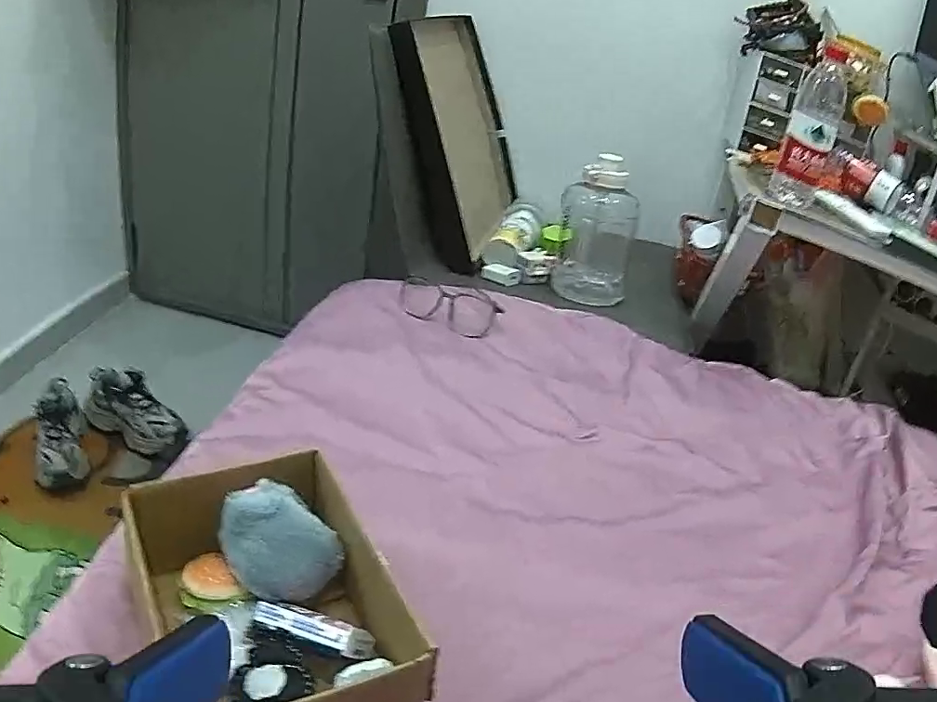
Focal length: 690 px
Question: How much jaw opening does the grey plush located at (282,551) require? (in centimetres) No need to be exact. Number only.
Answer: 9

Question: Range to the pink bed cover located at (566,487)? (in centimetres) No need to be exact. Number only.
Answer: 66

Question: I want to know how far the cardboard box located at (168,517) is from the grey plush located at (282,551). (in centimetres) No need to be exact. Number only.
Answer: 10

